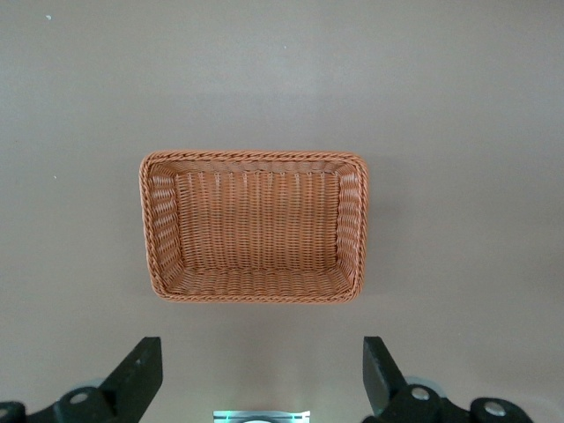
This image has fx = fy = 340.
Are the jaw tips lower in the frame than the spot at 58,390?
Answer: no
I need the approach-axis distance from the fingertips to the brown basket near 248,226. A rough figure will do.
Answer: roughly 43 cm
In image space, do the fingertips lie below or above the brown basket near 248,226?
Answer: below
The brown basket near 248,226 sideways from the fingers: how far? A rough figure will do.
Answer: 5 cm left
